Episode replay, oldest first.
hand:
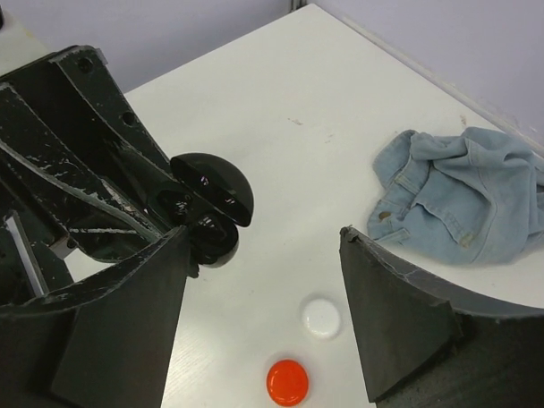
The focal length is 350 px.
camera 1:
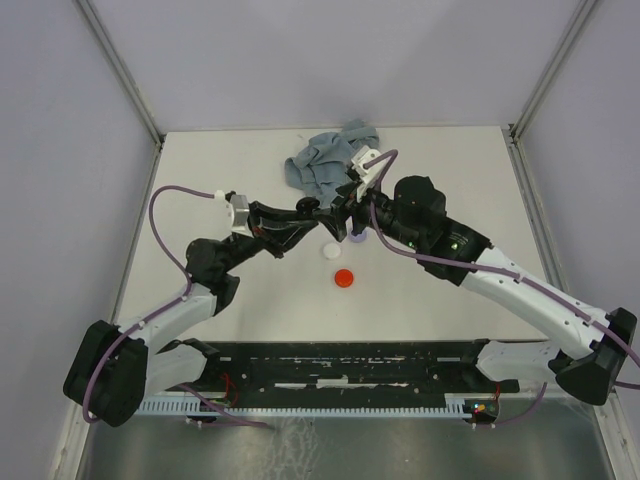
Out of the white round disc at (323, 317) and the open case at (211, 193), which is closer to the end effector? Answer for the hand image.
open case
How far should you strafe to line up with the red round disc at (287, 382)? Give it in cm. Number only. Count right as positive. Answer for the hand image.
+2.3
